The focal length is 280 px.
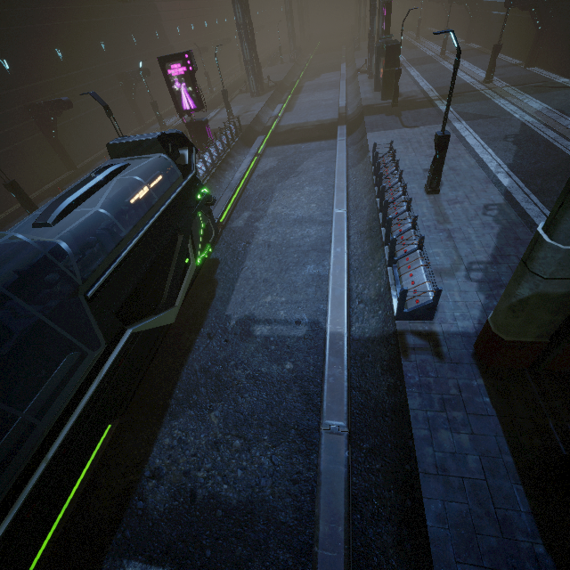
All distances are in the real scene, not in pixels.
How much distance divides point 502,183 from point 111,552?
18237mm

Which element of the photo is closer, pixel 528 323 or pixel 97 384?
pixel 528 323

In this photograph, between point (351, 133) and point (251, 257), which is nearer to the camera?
point (251, 257)

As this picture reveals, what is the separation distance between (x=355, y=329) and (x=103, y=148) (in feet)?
103

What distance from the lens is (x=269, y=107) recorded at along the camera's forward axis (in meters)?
31.7

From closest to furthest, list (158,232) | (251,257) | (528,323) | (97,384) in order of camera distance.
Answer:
(528,323) → (97,384) → (158,232) → (251,257)

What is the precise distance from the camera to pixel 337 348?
27.6 feet

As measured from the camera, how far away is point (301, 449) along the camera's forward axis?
7305 millimetres

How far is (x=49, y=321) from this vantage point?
539cm

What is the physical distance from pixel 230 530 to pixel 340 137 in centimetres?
2244

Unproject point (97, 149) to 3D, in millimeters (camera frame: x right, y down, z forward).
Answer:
(-18090, -13105, 27500)

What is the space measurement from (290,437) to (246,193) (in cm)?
1493

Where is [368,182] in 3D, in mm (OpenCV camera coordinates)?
(4527, -5592, 15492)

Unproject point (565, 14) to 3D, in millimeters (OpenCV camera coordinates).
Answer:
(20797, -20006, 21094)

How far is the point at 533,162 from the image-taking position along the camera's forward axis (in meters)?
13.4

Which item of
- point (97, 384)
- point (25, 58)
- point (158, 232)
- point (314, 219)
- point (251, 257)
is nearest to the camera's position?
point (97, 384)

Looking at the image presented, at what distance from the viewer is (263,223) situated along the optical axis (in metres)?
15.5

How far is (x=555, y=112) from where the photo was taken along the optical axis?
1712 cm

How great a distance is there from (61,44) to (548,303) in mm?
36733

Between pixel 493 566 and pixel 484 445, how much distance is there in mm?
1889

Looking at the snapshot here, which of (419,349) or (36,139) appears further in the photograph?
(36,139)

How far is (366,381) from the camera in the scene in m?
8.11

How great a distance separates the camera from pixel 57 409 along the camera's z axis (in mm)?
5352
